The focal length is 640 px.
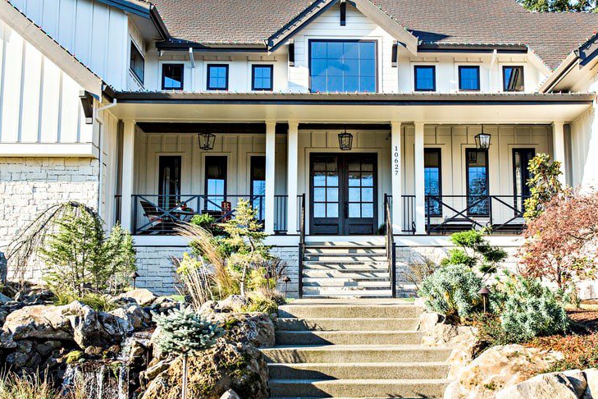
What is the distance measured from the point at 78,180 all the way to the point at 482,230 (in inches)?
314

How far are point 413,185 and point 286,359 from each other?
7901 mm

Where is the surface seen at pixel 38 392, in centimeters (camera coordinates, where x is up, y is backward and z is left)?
(-180, -607, 244)

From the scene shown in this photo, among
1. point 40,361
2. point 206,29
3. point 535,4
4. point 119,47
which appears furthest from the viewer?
point 535,4

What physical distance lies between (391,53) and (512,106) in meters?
3.33

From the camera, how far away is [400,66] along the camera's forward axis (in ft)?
49.2

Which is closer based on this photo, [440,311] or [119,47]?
[440,311]

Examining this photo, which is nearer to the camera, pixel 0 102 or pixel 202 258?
pixel 202 258

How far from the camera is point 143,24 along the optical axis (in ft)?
46.9

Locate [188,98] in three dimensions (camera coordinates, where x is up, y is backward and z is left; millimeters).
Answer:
(1883, -12114, 2053)

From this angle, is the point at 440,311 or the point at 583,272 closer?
the point at 440,311

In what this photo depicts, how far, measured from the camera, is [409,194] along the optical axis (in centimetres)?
1371

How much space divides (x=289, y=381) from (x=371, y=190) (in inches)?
351

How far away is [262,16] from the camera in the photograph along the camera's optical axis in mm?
16948

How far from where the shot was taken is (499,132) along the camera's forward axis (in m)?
14.6

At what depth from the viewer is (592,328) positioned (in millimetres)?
6859

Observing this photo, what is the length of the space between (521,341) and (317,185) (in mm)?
8861

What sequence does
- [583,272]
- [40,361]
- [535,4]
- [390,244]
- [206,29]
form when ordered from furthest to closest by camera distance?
[535,4]
[206,29]
[390,244]
[583,272]
[40,361]

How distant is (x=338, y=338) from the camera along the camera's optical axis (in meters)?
7.63

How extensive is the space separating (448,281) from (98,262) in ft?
16.0

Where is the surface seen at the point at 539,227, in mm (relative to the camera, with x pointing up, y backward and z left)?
(-363, -8273, -3193)

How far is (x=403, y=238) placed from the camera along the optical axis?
12389 millimetres

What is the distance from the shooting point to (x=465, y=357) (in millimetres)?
6645
